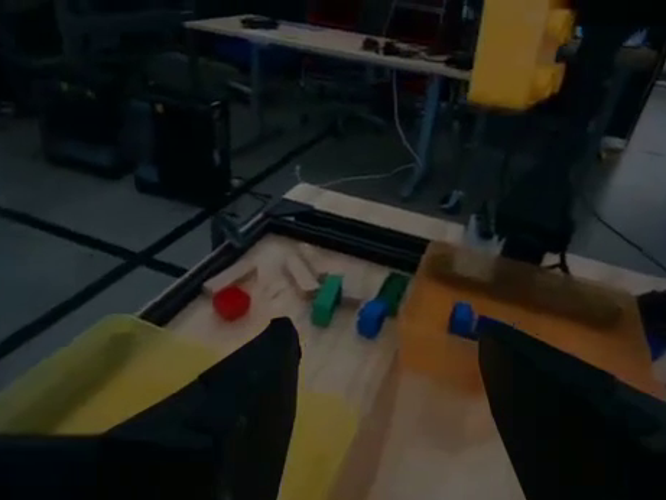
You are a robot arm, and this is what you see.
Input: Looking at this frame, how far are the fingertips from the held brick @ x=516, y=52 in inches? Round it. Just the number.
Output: 4
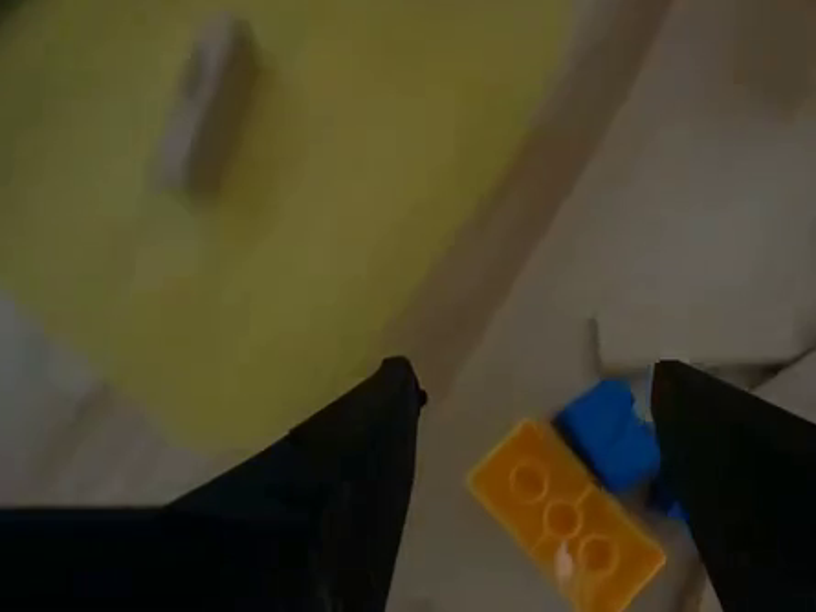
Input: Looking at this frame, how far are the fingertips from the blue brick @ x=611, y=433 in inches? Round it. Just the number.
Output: 4
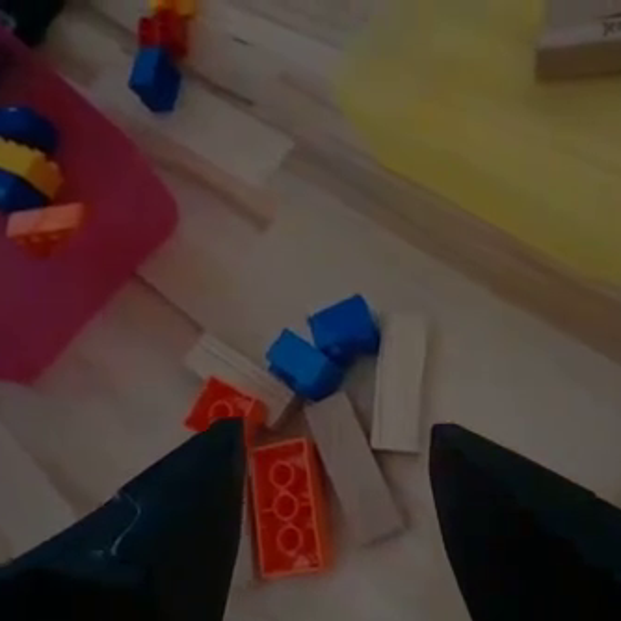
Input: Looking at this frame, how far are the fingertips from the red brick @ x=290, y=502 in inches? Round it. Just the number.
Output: 8
